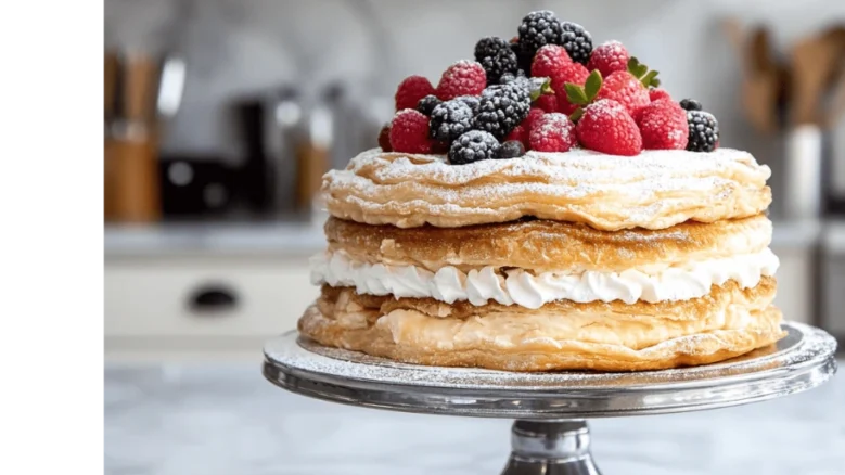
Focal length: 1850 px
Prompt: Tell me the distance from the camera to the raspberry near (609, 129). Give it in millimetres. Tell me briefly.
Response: 790 mm or so.

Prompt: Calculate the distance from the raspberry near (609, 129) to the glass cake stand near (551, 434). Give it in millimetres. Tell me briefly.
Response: 137 mm

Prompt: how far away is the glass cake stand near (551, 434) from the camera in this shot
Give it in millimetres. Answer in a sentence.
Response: It's about 817 mm away.

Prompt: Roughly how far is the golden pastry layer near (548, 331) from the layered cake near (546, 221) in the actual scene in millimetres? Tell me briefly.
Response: Close to 47 mm.

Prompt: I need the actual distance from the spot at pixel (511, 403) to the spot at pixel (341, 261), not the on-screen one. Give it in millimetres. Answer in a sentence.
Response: They're about 161 mm apart.

